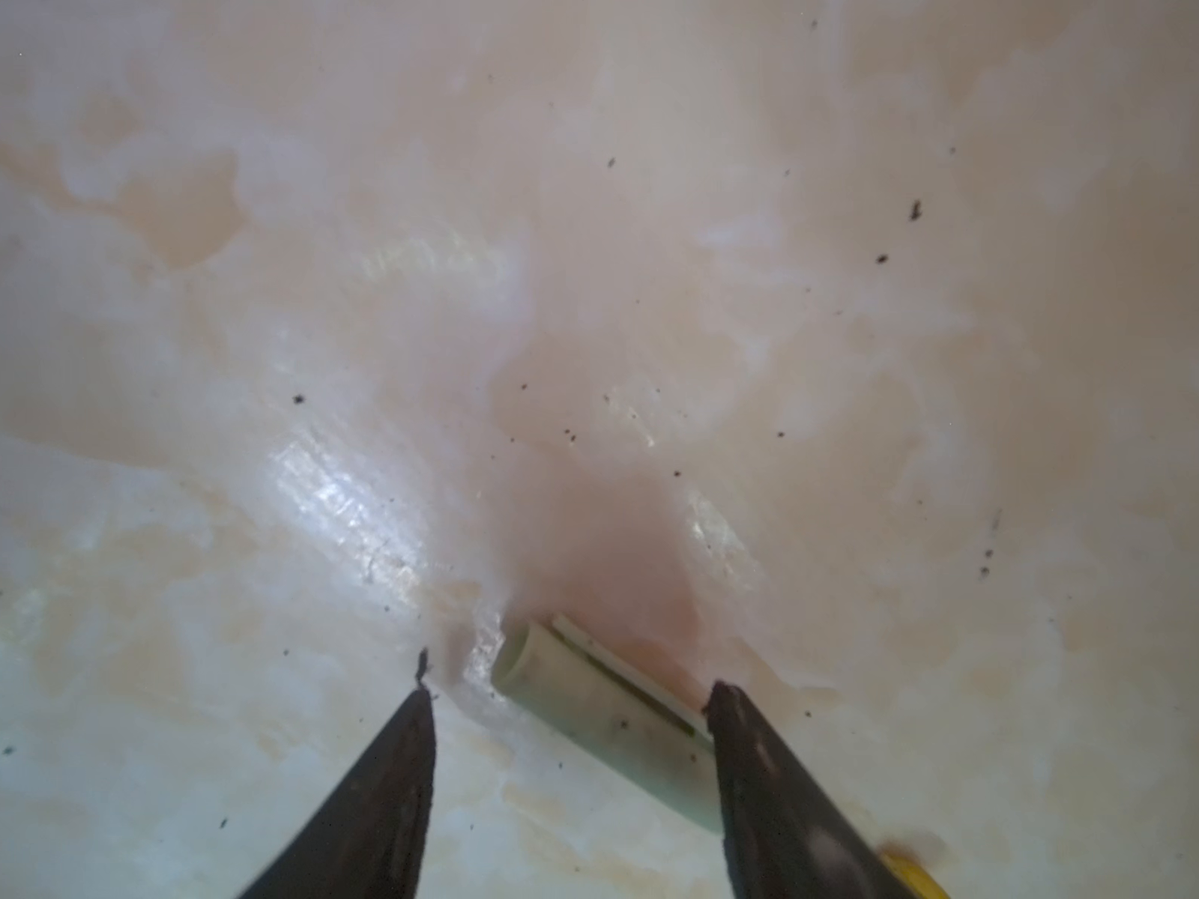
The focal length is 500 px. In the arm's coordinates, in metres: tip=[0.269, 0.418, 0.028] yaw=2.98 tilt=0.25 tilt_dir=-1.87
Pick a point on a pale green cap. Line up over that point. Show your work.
Pale green cap: pixel (587, 701)
Spot straight below the gripper: (567, 701)
Error right in the image ≈ 0.004 m
Error up in the image ≈ 0.000 m
Image right, in the arm's axes = (cos(yaw), sin(yaw)) = (cos(2.98), sin(2.98)) = (-0.987, 0.161)
Image up, in the arm's axes = (-sin(yaw), cos(yaw)) = (-0.161, -0.987)
Move = error right × image right + error up × image up = 0.004 × (-0.987, 0.161) + 0.000 × (-0.161, -0.987) = (-0.004, 0.001) m
New position = tip + move = (0.269, 0.418) + (-0.004, 0.001) = (0.265, 0.419) m
Distance to move = √((-0.004)² + 0.001²) = 0.004 m
Lined up before the move (within 0.02 m)? 0.004 < 0.02, so yes
